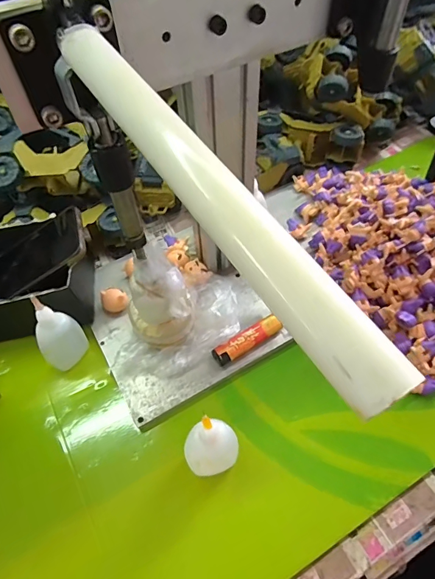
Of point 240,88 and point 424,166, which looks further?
point 424,166

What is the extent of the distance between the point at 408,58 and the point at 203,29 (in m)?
0.46

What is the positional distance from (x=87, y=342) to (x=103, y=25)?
0.30 metres

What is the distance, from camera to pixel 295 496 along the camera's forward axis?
13.53 inches

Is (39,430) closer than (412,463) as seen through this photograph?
No

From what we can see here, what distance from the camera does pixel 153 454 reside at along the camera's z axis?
368 millimetres

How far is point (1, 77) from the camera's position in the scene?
0.21m

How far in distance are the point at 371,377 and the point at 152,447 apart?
317 millimetres

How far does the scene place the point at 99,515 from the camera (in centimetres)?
33.9

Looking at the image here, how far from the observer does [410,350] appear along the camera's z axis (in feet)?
1.29

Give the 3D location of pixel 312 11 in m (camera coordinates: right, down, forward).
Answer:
(0.068, -0.198, 0.280)

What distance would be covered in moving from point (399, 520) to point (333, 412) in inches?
3.97

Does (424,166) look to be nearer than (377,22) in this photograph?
No

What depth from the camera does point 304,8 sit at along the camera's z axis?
275 mm

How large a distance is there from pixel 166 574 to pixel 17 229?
0.37 m

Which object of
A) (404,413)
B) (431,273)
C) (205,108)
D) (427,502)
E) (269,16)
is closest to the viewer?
(269,16)

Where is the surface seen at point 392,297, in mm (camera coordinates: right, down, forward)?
(190, 9, 427)

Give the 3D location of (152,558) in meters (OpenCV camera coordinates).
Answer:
(-0.054, 0.222, 0.324)

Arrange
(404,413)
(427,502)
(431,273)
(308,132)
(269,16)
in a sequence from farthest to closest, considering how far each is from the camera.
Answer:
(308,132)
(431,273)
(404,413)
(427,502)
(269,16)

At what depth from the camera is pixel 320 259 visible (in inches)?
18.27

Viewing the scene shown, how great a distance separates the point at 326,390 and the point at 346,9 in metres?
0.33

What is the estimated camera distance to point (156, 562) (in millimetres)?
322

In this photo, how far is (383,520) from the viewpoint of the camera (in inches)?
13.14
